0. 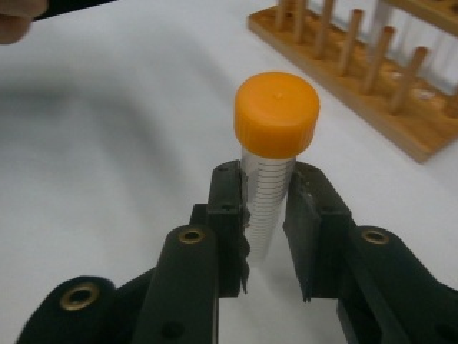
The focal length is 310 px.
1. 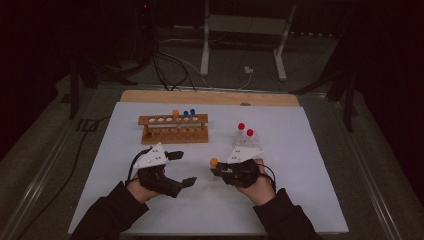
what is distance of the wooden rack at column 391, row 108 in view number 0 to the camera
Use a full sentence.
The estimated depth of the wooden rack at column 391, row 108 in view number 0 from the camera is 24.6 centimetres.
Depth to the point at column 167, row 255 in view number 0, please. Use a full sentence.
From where the picture was taken, the point at column 167, row 255 in view number 0 is about 6.4 centimetres away.
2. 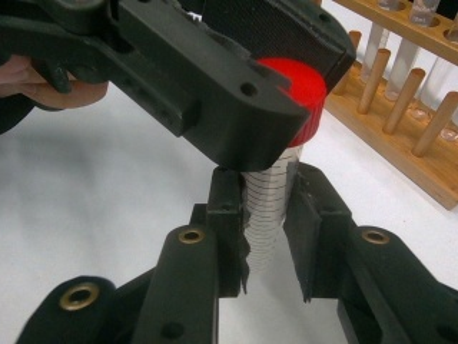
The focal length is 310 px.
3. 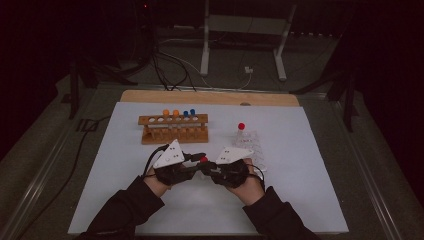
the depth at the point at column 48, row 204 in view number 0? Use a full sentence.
Relative to the camera, the point at column 48, row 204 in view number 0 sits at a depth of 23.2 centimetres.
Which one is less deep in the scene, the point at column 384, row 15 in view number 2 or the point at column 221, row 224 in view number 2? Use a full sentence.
Between the point at column 221, row 224 in view number 2 and the point at column 384, row 15 in view number 2, the nearer to the camera turns out to be the point at column 221, row 224 in view number 2.
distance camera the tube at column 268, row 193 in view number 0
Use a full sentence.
The distance between the lens and the tube at column 268, row 193 in view number 0 is 8.7 centimetres.
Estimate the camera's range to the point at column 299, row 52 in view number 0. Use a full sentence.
The picture puts the point at column 299, row 52 in view number 0 at a depth of 30.2 centimetres.
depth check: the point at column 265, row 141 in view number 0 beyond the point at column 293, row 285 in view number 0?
No
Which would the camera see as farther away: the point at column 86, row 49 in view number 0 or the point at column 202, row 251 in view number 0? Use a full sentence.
Given the point at column 86, row 49 in view number 0 and the point at column 202, row 251 in view number 0, the farther one from the lens is the point at column 86, row 49 in view number 0.
